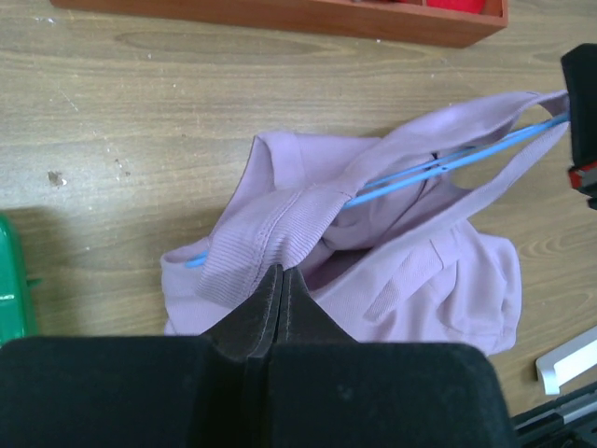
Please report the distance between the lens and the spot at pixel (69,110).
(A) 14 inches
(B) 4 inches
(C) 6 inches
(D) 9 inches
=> (D)
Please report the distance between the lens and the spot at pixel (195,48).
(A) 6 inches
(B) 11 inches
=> (B)
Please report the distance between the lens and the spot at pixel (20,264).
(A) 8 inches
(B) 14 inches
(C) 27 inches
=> (A)
